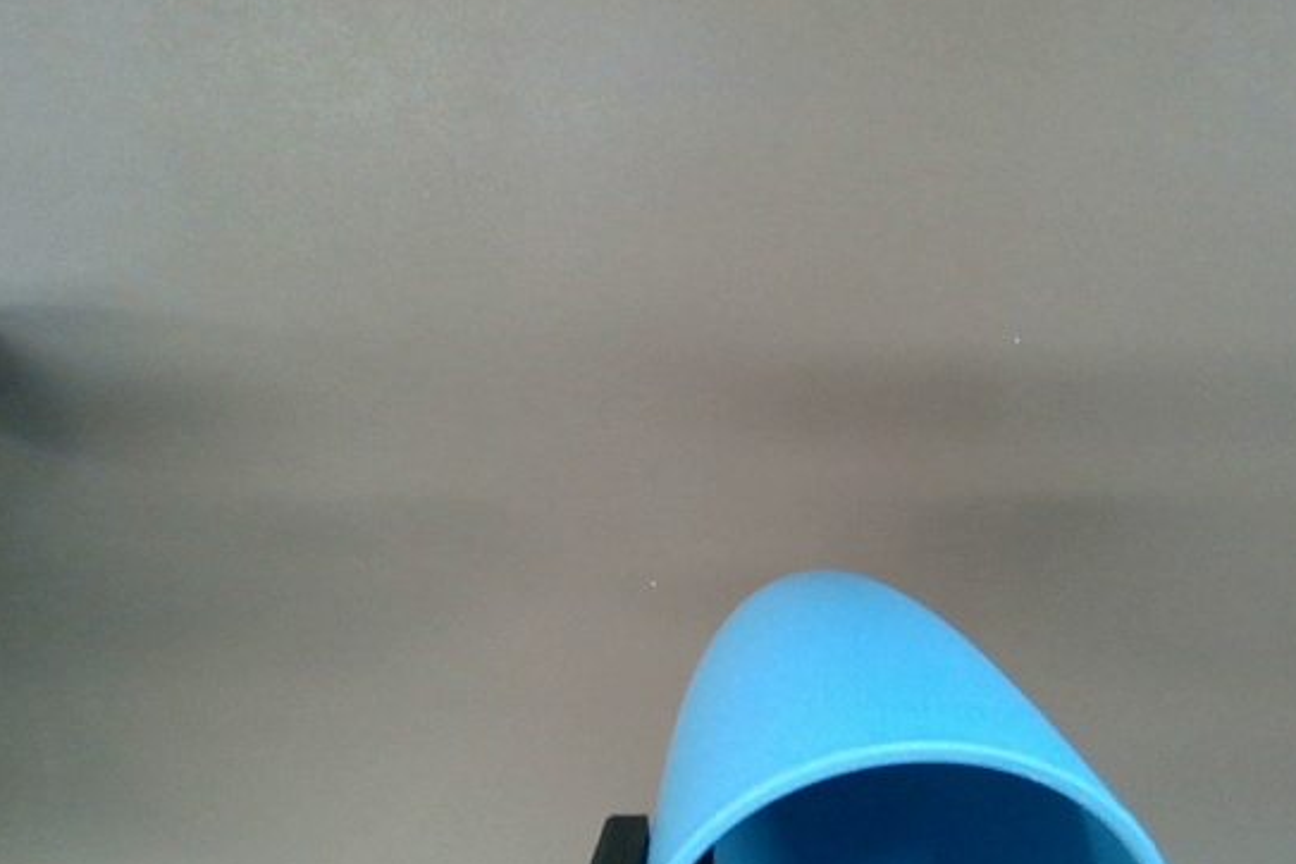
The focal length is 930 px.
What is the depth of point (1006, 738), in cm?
12.6
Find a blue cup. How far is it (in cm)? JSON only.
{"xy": [862, 726], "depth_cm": 12.8}
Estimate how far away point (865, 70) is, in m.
0.37
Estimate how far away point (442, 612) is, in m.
0.45
